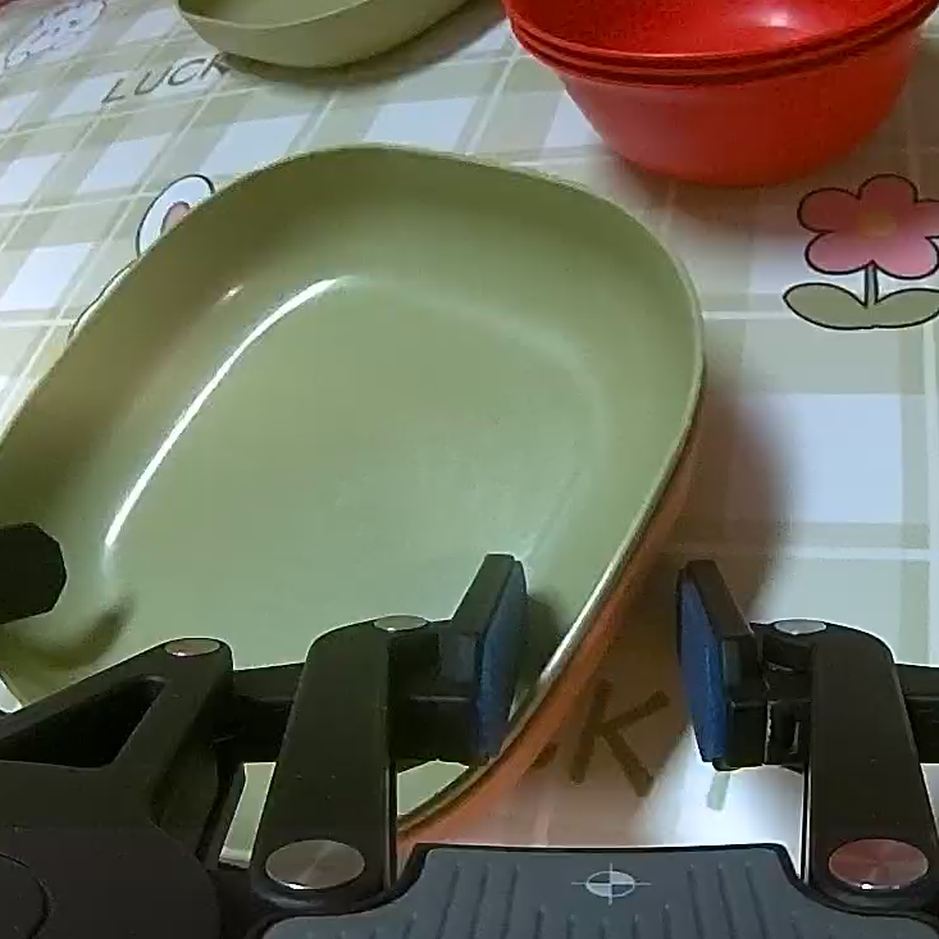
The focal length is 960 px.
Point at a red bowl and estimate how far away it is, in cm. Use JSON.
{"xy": [767, 126], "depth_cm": 21.7}
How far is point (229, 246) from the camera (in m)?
0.207
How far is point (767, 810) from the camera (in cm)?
14.8
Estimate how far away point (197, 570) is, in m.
0.182
